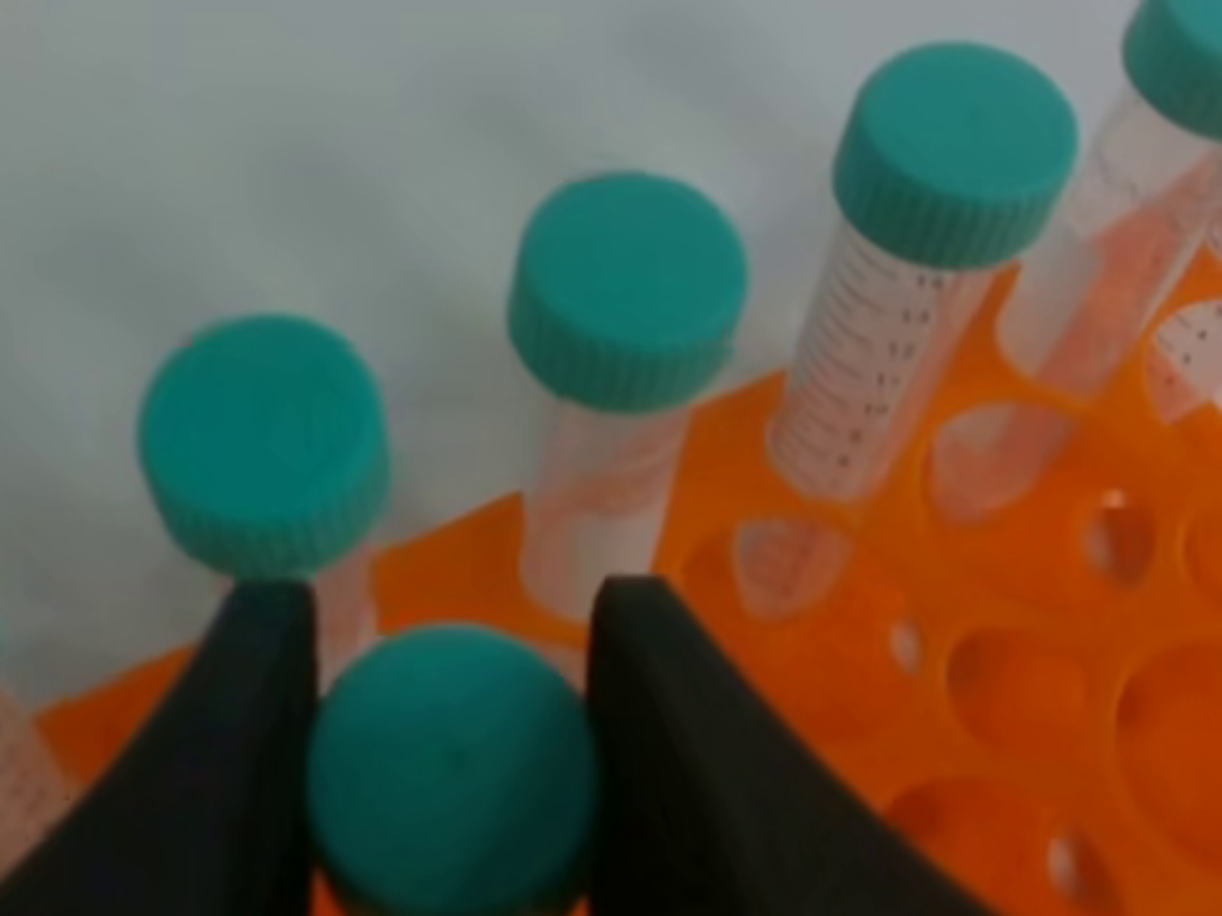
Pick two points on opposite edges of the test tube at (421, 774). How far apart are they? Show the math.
Actual size: about 1.9 cm
Opposite edges: (307, 774), (598, 774)
Size in pixels = 598 - 307 = 291 px
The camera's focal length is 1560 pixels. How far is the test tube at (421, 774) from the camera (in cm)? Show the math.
Depth = focal length * actual size / size in pixels = 1560 * 1.9 / 291 = 10.2 cm
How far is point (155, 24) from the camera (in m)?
0.322
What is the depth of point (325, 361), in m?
0.143
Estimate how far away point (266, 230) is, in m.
0.283
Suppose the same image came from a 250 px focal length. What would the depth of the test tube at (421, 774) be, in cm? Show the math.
Depth = focal length * actual size / size in pixels = 250 * 1.9 / 291 = 1.6 cm
